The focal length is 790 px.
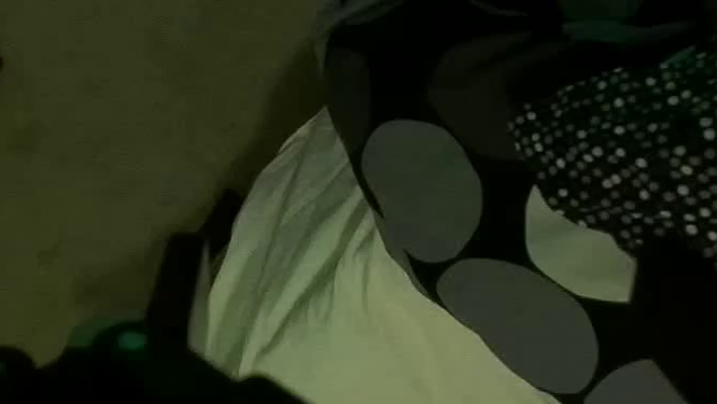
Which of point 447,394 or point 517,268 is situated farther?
point 447,394

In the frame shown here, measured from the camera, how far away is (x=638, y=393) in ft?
1.546

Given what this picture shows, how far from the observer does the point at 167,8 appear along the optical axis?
1.300 metres

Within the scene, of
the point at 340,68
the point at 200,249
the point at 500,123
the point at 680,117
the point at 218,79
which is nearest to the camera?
the point at 200,249

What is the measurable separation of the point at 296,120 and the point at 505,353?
89.9 centimetres

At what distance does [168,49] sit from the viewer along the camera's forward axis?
4.381 ft

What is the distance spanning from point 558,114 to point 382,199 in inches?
6.97

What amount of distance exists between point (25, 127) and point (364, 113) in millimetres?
1108

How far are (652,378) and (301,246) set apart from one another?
1.094ft

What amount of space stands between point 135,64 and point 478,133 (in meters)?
1.011

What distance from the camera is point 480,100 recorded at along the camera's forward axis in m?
0.480

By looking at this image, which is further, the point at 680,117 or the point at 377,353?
the point at 377,353

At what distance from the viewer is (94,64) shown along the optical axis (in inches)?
53.93

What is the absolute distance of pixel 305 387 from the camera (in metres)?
0.679

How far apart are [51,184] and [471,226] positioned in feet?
3.981

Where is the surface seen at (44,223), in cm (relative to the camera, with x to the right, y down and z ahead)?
(-64.1, 4.4, 155.5)

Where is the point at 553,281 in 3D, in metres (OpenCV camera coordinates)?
(0.111, 0.046, 0.474)

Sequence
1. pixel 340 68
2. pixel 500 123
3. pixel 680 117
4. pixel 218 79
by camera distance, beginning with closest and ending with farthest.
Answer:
pixel 680 117 < pixel 500 123 < pixel 340 68 < pixel 218 79

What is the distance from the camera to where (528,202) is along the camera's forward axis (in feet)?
1.555

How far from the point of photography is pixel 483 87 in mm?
478

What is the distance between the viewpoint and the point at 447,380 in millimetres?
642

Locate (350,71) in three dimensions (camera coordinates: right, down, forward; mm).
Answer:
(-7, -95, 577)

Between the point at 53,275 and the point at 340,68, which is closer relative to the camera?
the point at 340,68
